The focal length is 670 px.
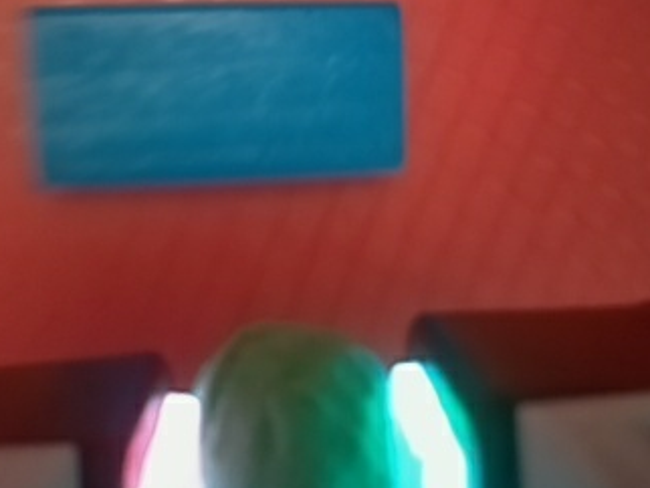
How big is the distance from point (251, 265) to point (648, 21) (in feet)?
0.314

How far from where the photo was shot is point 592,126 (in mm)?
137

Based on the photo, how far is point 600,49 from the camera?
134 mm

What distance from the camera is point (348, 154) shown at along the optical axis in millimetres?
114

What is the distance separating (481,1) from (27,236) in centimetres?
9.7

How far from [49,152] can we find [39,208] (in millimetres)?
18

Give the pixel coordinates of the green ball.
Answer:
[293,486]

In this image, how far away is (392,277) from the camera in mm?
135

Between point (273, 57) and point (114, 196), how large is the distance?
40 mm

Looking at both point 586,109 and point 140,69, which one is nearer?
point 140,69

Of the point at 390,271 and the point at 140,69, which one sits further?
the point at 390,271

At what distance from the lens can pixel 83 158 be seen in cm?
10.6

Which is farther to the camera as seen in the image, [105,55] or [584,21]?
[584,21]

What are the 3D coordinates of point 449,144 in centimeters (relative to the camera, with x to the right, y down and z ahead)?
(2.5, -2.0, 13.2)

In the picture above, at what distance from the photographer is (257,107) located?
0.110 m

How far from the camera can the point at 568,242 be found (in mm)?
141

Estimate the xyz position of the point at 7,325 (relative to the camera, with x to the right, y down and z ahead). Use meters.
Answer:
(-0.059, 0.016, 0.123)

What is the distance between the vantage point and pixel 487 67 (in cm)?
13.0
